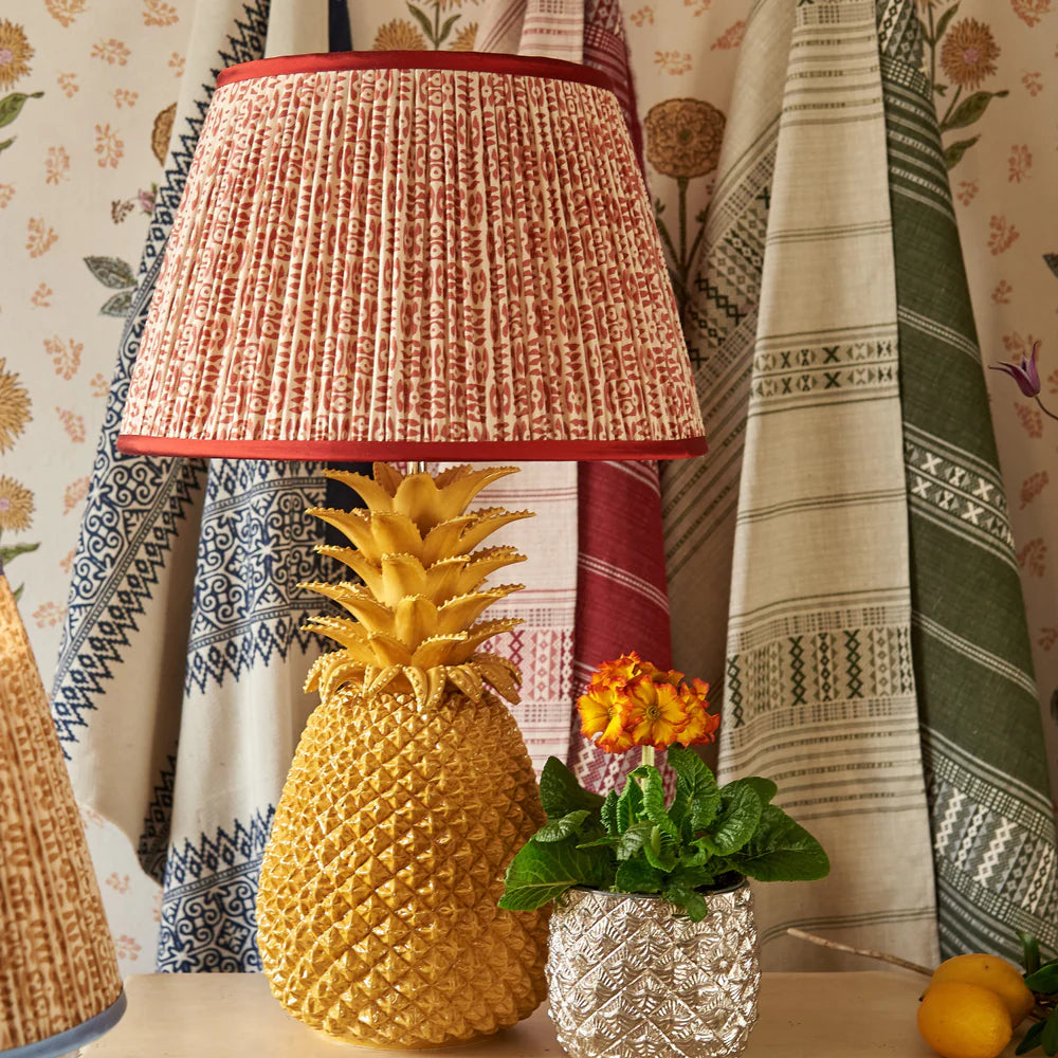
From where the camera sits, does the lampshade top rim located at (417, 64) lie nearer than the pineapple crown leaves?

yes

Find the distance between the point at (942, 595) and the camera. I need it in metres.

1.63

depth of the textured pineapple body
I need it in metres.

1.30

